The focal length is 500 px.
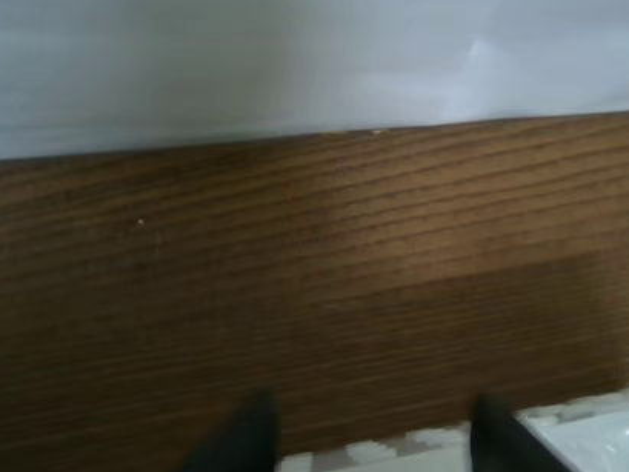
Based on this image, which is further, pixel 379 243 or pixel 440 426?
pixel 379 243

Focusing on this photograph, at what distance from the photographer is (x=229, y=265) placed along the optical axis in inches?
8.93

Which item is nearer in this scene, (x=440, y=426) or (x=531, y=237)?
(x=440, y=426)

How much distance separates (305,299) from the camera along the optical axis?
0.722 feet

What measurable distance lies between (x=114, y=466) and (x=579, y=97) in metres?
0.269

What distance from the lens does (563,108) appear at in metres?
0.250

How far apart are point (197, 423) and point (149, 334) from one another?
0.138 ft

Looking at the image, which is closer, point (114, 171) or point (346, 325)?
point (346, 325)

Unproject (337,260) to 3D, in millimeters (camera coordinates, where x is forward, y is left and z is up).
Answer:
(226, -11, -11)

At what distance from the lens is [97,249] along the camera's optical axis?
9.05 inches

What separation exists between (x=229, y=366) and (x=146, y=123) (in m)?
0.116

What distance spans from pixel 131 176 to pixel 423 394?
0.165 meters

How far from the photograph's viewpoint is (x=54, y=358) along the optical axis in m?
0.213

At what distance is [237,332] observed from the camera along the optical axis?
216 millimetres

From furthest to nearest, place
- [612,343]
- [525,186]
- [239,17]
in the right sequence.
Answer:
[525,186] > [612,343] > [239,17]

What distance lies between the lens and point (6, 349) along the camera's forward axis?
214 mm

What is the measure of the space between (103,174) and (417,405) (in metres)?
0.176

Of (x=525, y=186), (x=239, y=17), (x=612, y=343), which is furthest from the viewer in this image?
(x=525, y=186)

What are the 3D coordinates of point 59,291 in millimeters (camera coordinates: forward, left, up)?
(223, 107, -24)

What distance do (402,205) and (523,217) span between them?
0.060m

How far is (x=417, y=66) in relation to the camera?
0.213 metres

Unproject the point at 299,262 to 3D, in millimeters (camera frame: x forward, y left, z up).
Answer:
(226, 6, -12)

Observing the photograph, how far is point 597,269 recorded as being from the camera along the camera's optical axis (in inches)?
8.85
